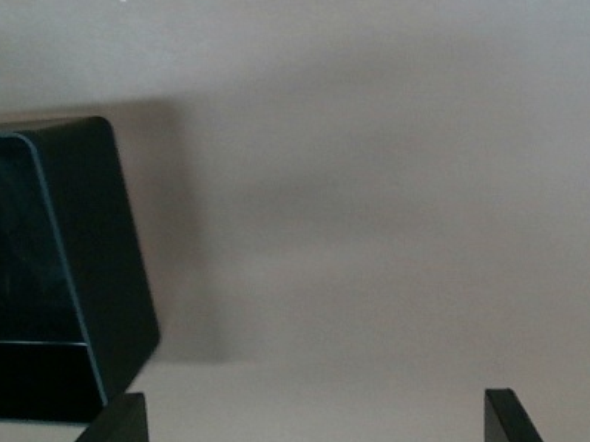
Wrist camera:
(1) what is distance of the box to the camera
If something is missing from the image, reply "missing".
Solution: 474 millimetres
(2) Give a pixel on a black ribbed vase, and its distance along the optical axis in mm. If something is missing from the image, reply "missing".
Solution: missing
(3) Looking at this photo, what's the depth of pixel <163, 416>?
Solution: 595 millimetres
(4) Range to pixel <67, 408>?
Solution: 472 millimetres
